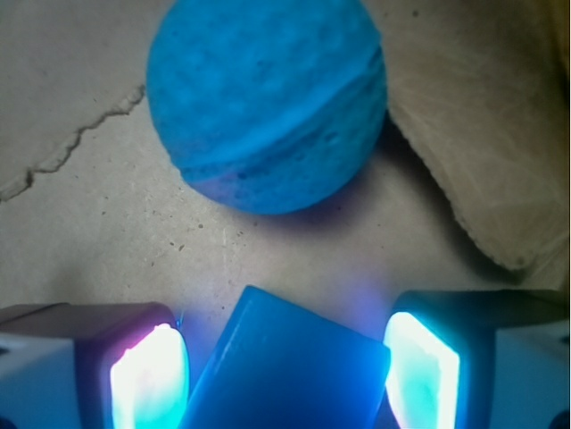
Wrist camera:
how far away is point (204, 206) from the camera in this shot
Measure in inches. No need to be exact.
Depth: 3 inches.
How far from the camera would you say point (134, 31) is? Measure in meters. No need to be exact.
0.08 meters.
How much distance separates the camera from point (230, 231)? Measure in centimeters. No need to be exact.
7 centimeters or so.
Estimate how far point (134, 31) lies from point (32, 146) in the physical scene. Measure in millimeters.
Around 40 millimeters.
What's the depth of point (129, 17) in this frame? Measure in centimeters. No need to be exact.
The depth is 8 centimeters.
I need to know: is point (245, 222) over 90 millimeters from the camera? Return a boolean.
false
